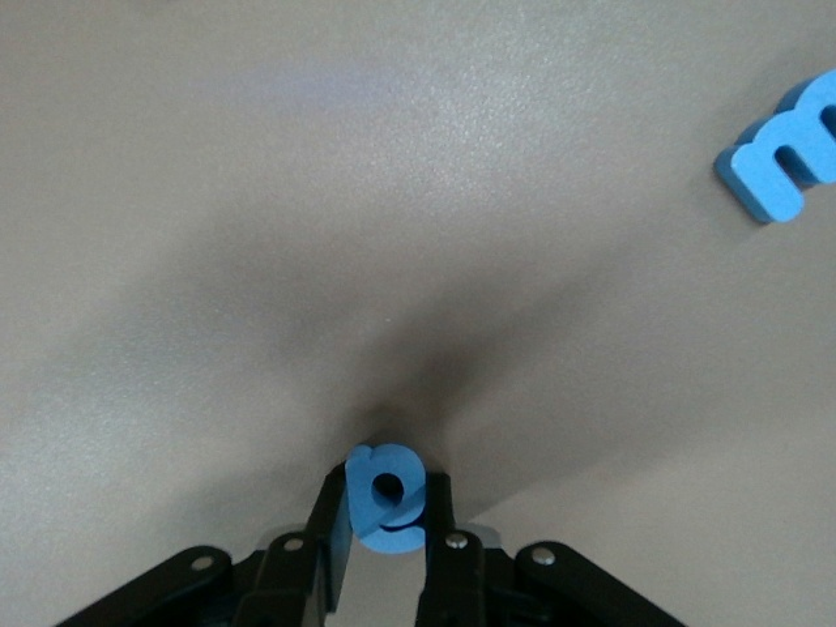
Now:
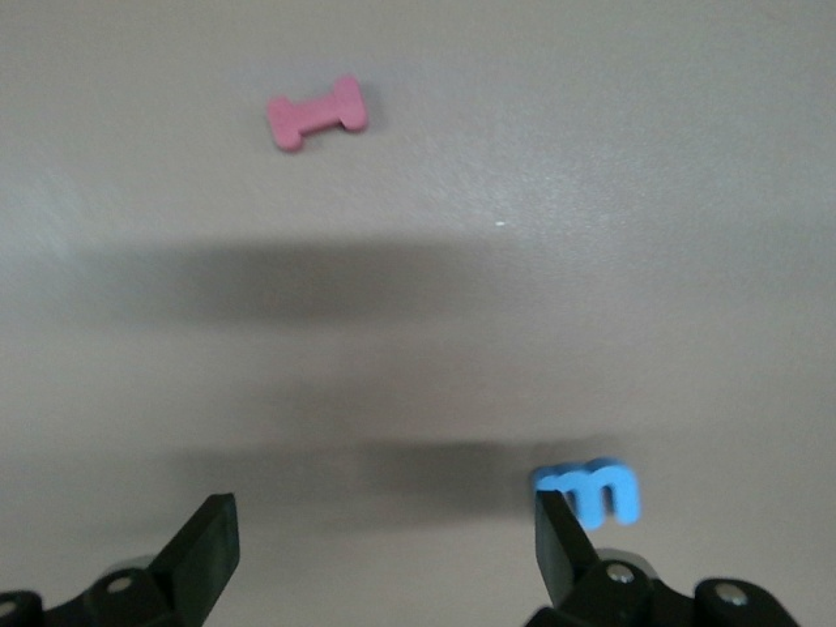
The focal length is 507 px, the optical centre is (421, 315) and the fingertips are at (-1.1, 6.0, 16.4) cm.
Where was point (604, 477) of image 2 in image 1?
[815, 99]
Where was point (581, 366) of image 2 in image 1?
out of view
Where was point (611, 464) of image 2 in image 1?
[817, 77]
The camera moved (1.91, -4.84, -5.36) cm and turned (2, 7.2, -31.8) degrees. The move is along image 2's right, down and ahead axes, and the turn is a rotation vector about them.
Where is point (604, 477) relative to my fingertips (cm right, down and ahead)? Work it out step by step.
In image 1: (815, 99)
Lens distortion: small
Corrected for the turn = (815, 99) rotated by (-2, -7.2, 31.8) degrees = (765, 337)
Shift in x = 765 - 604 = 161 px
Pixels from centre = 765 - 421 = 344 px
Depth = (focal length * move right - pixels from centre * move ahead) / shift = (507 * 1.91 - 344 * (-5.36)) / 161 = (968.37 - (-1843.84)) / 161 = 2812.21 / 161 = 17.5 cm
Right of the camera = (x - centre x) * depth / focal length = (604 - 421) * 17.5 / 507 = 6.3 cm
Down from the camera = (y - centre y) * depth / focal length = (477 - 315) * 17.5 / 507 = 5.6 cm
From the fingertips = (right, down, depth) - fingertips = (6.3, 5.6, 17.5) - (-1.1, 6.0, 16.4) = (7.4, -0.4, 1.1) cm
Would closing now pinch that exact spot? no
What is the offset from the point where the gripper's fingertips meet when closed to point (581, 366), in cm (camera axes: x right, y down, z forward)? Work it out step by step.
In image 1: out of view, so can't triangulate
Depth: about 18.7 cm
Right of the camera = (x - centre x) * depth / focal length = (581 - 421) * 18.7 / 507 = 5.9 cm
Down from the camera = (y - centre y) * depth / focal length = (366 - 315) * 18.7 / 507 = 1.9 cm
From the fingertips = (right, down, depth) - fingertips = (5.9, 1.9, 18.7) - (-1.1, 6.0, 16.4) = (7.0, -4.1, 2.3) cm
Would closing now pinch that exact spot? no
